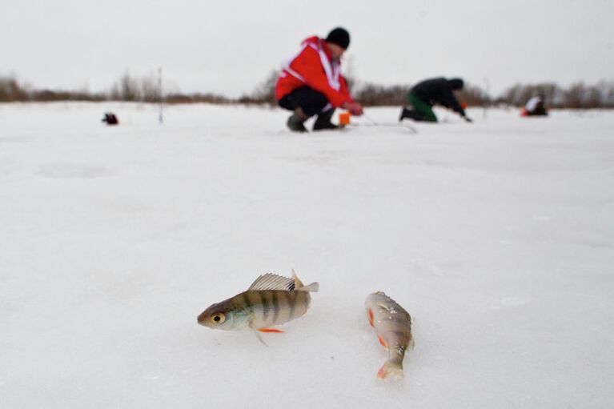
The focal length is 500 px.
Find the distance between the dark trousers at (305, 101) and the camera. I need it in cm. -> Roughly 482.5 centimeters from the viewpoint.
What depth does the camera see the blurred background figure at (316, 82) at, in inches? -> The camera is 185.2 inches from the blurred background figure at (316, 82).
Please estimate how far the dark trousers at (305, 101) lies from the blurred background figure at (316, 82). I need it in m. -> Roughly 0.219 meters.
